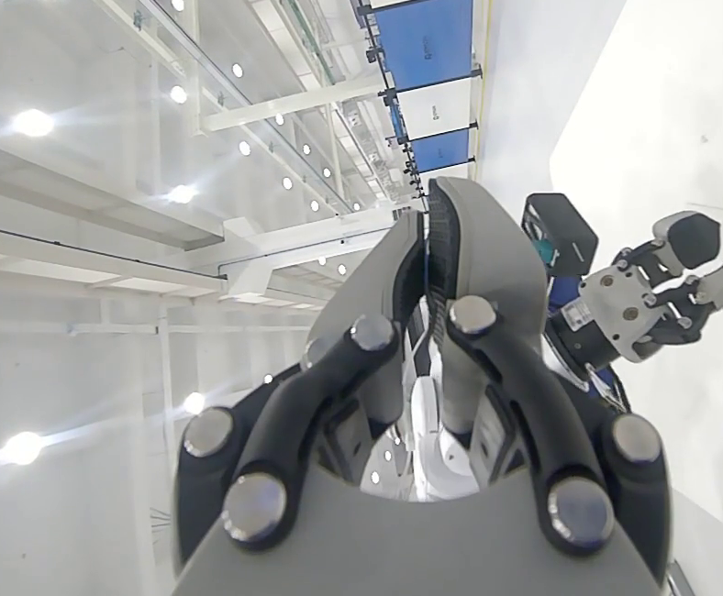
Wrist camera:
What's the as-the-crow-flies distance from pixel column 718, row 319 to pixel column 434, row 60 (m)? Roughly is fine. 4.7
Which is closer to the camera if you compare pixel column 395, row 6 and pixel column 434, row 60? pixel column 395, row 6
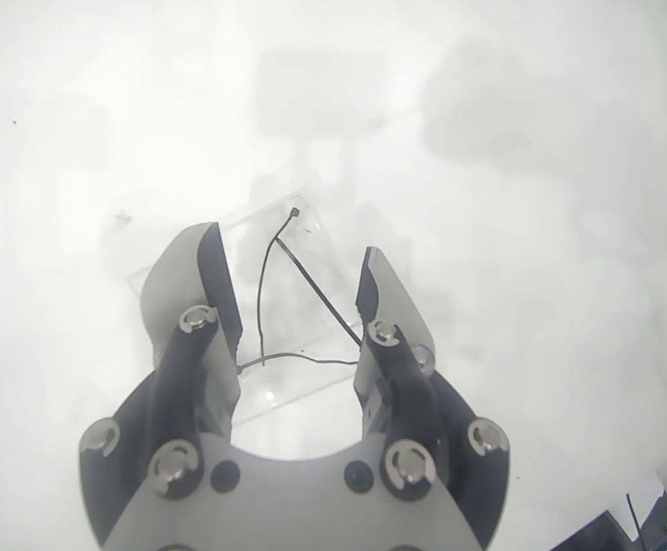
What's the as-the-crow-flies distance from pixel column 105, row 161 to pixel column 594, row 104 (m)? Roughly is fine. 0.3
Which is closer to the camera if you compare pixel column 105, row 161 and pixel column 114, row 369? pixel column 105, row 161
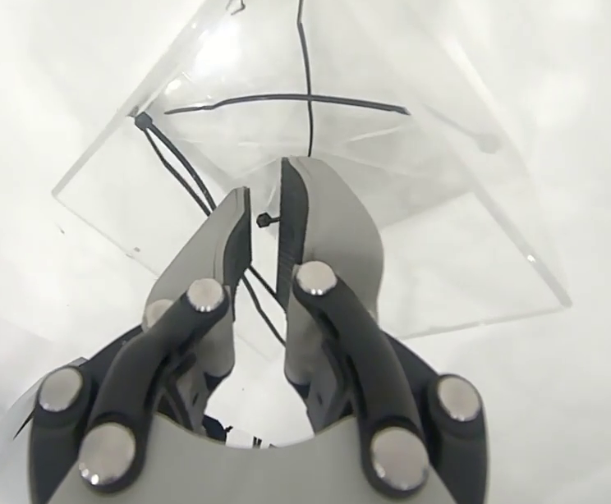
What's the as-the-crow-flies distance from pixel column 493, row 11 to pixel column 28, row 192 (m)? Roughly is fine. 0.2
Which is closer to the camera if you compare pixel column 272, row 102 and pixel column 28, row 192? pixel column 272, row 102
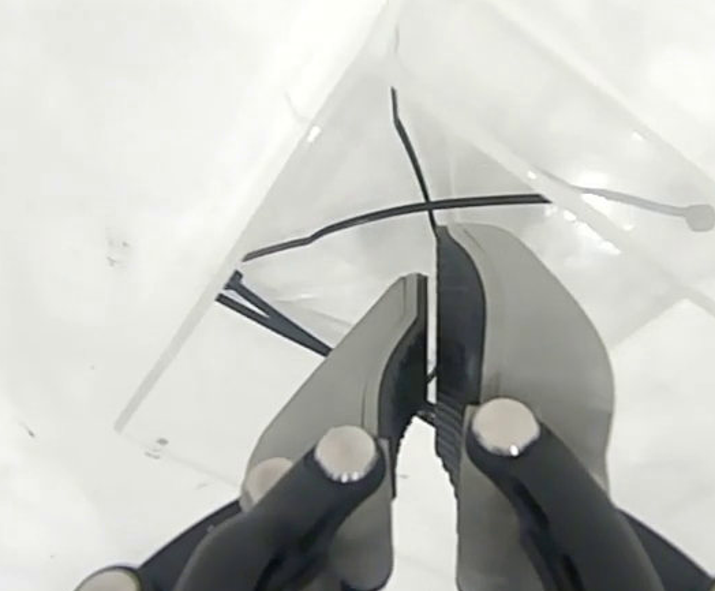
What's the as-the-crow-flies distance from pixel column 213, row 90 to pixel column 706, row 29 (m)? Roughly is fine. 0.1
